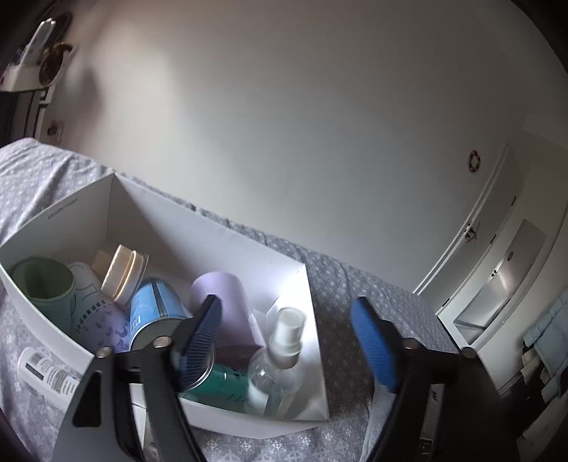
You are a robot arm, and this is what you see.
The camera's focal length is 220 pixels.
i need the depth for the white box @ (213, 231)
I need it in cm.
25.9 centimeters
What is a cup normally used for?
Holding drinks
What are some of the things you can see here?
A white box, cups, a can, a clear bottle, patterned fabric, gripper fingers
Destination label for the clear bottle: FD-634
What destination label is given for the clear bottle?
The clear bottle's destination label is FD-634.
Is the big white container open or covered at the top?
Open
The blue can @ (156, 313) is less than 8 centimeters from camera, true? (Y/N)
N
